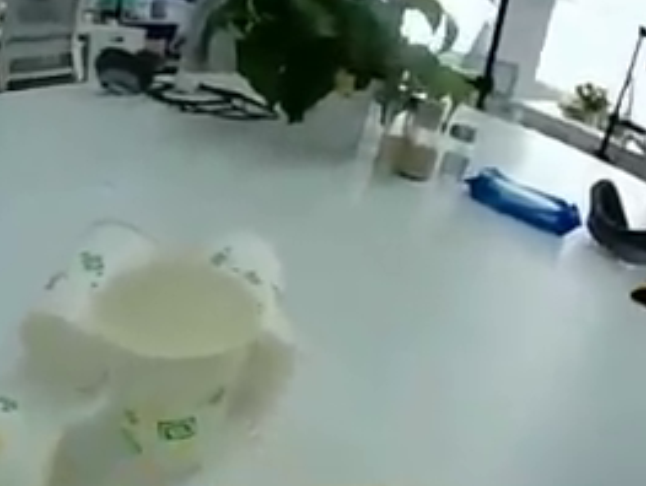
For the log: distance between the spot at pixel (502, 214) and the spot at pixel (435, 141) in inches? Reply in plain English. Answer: A straight line from the spot at pixel (502, 214) to the spot at pixel (435, 141) would be 5.9 inches long.
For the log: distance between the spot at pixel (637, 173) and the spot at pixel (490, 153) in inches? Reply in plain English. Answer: A straight line from the spot at pixel (637, 173) to the spot at pixel (490, 153) would be 90.5 inches long.
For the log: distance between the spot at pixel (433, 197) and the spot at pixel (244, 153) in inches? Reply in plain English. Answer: A straight line from the spot at pixel (433, 197) to the spot at pixel (244, 153) would be 10.5 inches long.
